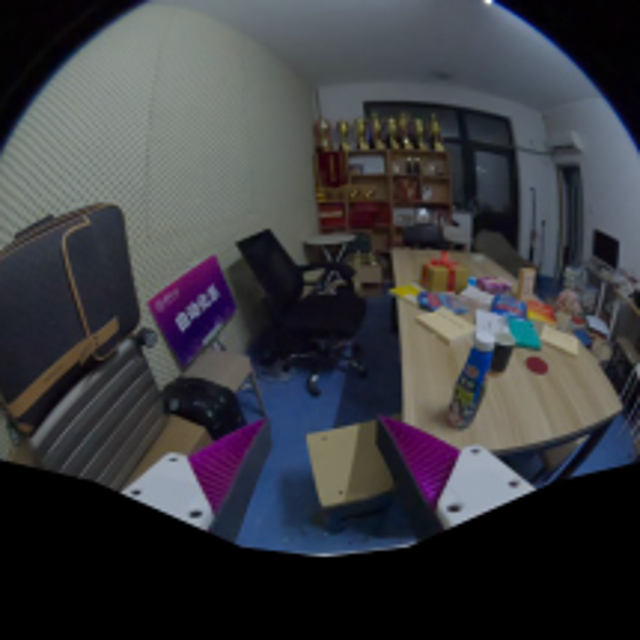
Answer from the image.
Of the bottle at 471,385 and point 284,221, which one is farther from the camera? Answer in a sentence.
Point 284,221 sits farther back.

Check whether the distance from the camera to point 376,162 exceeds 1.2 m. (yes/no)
Yes

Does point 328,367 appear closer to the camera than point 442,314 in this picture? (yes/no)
No

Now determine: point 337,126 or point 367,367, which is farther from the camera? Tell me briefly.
point 337,126

